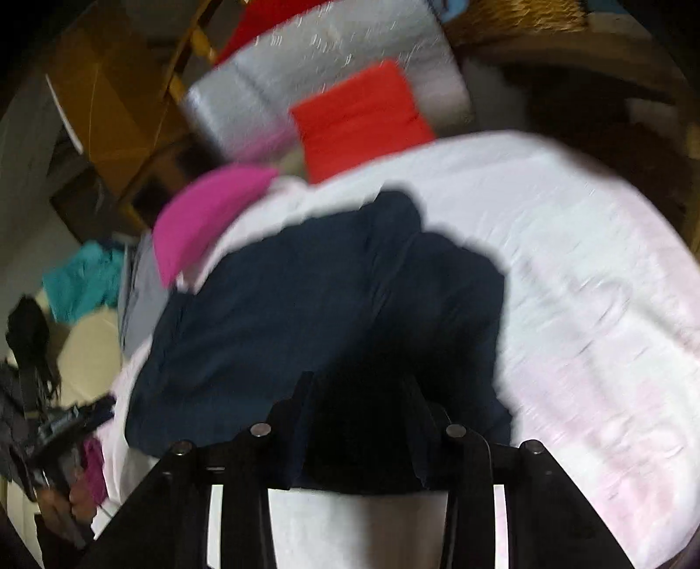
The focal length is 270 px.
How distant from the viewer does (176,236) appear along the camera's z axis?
0.497 metres

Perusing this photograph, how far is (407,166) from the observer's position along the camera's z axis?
494 mm

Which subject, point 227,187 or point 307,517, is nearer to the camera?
point 307,517

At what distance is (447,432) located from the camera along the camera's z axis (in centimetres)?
7.2

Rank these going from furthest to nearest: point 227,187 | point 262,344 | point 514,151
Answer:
point 227,187 > point 514,151 > point 262,344

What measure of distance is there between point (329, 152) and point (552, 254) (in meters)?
0.627

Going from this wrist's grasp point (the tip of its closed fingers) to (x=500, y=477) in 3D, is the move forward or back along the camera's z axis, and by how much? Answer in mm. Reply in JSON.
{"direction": "back", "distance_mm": 68}

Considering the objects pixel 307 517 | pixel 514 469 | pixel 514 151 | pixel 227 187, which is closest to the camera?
pixel 514 469

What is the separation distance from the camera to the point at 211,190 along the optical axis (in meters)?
0.517

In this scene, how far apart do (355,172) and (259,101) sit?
0.497 metres

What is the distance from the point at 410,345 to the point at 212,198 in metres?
0.555

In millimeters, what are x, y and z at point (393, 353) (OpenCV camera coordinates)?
(26, 32, 180)

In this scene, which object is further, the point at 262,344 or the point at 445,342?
the point at 262,344

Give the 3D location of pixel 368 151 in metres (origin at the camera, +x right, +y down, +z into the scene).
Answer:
(0.035, -0.398, 0.608)

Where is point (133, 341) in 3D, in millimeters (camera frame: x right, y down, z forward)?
(-616, 96, 556)

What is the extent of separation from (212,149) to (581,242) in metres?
1.125

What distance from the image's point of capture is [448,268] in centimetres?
20.5

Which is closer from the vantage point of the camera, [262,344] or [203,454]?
[203,454]

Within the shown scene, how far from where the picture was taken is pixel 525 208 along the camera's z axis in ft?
0.889

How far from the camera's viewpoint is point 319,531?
138mm

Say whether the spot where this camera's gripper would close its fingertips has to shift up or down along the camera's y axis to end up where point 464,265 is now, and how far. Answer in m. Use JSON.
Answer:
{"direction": "up", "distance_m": 0.070}

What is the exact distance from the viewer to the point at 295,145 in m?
0.820

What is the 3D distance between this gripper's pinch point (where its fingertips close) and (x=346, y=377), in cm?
5.5

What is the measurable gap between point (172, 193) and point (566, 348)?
110.1 cm

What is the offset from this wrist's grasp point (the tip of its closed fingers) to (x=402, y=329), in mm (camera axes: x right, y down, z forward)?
(32, -21, 58)

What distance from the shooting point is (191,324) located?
294 mm

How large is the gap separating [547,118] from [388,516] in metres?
1.052
